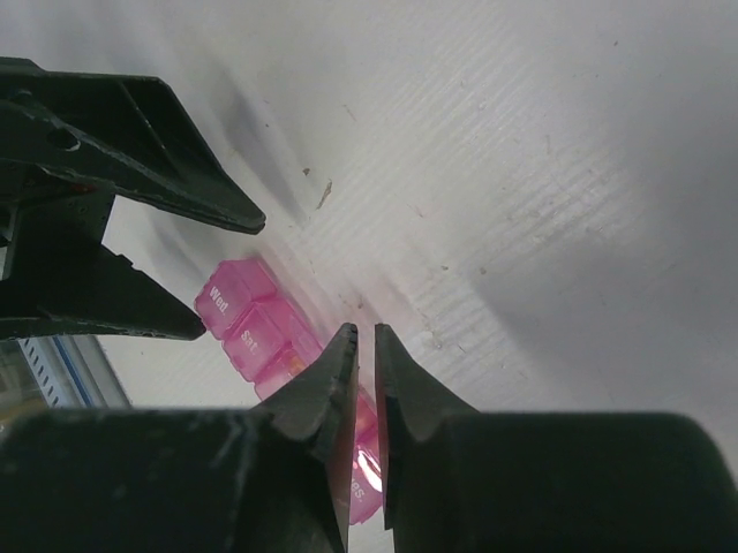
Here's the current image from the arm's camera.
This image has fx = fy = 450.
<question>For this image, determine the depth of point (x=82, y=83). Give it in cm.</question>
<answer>About 16.7 cm from the camera.</answer>
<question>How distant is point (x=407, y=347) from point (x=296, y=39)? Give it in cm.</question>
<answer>The distance is about 15.8 cm.</answer>
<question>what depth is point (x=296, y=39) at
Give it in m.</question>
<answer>Looks like 0.217 m.</answer>
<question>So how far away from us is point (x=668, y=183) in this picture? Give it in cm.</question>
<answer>15.0 cm, roughly.</answer>
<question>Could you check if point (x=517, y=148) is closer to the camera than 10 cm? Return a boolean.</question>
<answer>False</answer>
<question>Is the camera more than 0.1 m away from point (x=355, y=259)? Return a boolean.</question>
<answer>True</answer>
